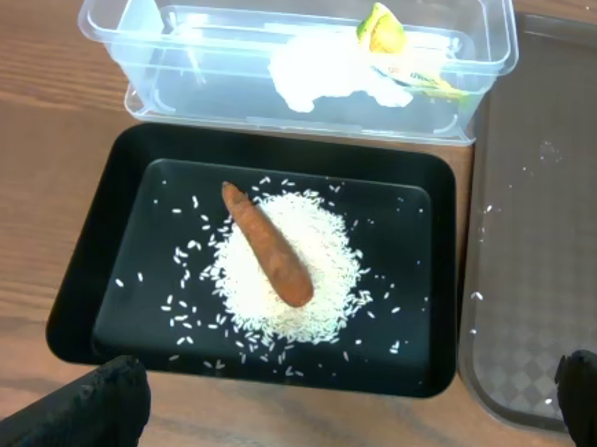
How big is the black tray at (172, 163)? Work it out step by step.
True size ~ 27.9 cm
Edges: (80, 239), (454, 278)
Apparent size = sqrt((454 - 80)**2 + (278 - 239)**2) = 376 px
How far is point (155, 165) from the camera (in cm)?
38.3
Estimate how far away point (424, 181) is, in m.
0.385
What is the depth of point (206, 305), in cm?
33.7
